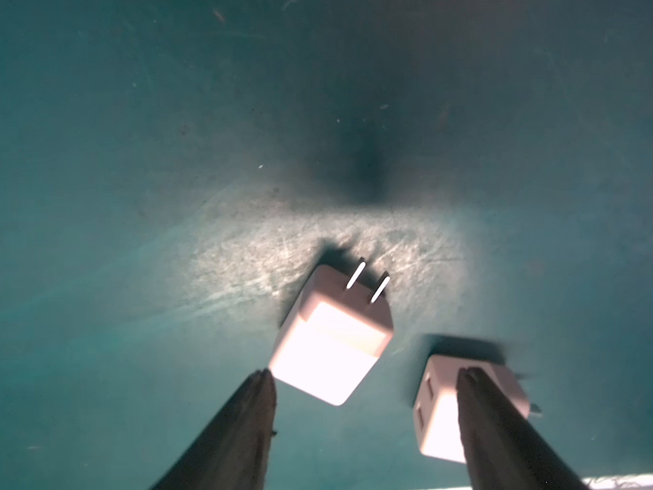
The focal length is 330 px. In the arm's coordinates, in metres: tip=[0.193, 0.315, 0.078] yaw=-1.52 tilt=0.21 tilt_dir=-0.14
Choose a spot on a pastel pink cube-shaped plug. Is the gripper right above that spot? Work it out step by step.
Pastel pink cube-shaped plug: at (337, 329)
Going straight down, the gripper lands at: (353, 325)
Offset right in the image ≈ -0.007 m
Offset up in the image ≈ -0.002 m
Image right, in the arm's axes = (cos(yaw), sin(yaw)) = (cos(-1.52), sin(-1.52)) = (0.051, -0.999)
Image up, in the arm's axes = (-sin(yaw), cos(yaw)) = (0.999, 0.051)
Move = offset right × image right + offset up × image up = -0.007 × (0.051, -0.999) + (-0.002) × (0.999, 0.051) = (-0.002, 0.007) m
Goal = tip + move = (0.193, 0.315) + (-0.002, 0.007) = (0.191, 0.322) m
Length of the move = √((-0.002)² + 0.007²) = 0.007 m
Lined up (within 0.02 m)? 0.007 < 0.02, so yes
